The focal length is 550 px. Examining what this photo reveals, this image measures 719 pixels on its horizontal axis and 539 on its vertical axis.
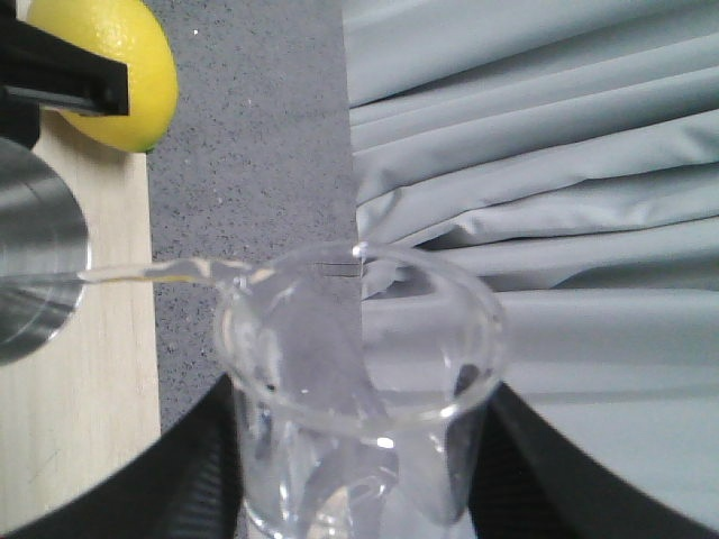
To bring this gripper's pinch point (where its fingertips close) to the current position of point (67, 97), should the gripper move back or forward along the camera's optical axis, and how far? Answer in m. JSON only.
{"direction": "forward", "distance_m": 0.057}

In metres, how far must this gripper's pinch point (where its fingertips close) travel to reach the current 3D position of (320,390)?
0.04

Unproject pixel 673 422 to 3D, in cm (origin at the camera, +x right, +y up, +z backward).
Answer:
(31.0, -16.5, -55.5)

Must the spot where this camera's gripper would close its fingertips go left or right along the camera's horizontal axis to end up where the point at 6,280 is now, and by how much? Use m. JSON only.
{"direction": "left", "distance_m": 0.072}

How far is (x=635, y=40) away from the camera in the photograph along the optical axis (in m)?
0.56

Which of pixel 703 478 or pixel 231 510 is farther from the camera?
pixel 703 478

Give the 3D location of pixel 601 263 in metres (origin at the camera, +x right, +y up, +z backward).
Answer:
(0.224, -0.005, -0.521)

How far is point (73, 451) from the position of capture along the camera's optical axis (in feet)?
0.92

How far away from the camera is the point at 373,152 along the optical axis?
64.1 centimetres

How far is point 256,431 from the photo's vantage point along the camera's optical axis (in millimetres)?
97

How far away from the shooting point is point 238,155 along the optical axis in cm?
45.7

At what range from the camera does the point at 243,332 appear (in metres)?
0.10

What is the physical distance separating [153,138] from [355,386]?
196 mm

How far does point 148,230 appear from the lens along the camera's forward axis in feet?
1.11

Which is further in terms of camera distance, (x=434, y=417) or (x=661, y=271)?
(x=661, y=271)

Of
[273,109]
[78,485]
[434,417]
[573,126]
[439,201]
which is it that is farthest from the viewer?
[439,201]

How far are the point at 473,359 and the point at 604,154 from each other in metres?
0.42

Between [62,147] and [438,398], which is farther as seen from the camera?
[62,147]

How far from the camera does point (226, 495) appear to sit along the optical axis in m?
0.09

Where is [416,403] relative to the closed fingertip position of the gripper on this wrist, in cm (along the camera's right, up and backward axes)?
(1.3, -0.5, -2.2)

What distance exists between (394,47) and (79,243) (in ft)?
1.91

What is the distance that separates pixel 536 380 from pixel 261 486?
537 millimetres

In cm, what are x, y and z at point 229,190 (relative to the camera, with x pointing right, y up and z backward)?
(-10.8, 5.4, -44.2)

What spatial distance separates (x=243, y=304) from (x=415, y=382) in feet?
0.20

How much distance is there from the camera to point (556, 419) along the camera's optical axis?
1.972 feet

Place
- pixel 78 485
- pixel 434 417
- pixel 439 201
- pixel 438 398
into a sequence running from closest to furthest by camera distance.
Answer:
pixel 434 417, pixel 438 398, pixel 78 485, pixel 439 201

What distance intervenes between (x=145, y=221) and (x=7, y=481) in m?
0.15
